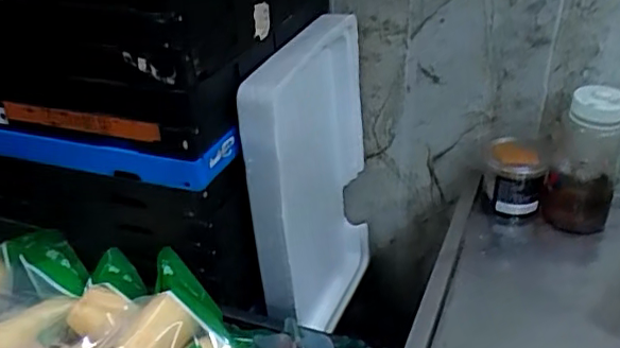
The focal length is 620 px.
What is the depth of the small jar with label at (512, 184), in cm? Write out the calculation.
Endpoints: (512, 137), (512, 221)
True size ≈ 11.8 cm
Apparent size = 221 - 137 = 84 px
Depth = focal length * true size / apparent size = 620 * 11.8 / 84 = 87.1 cm
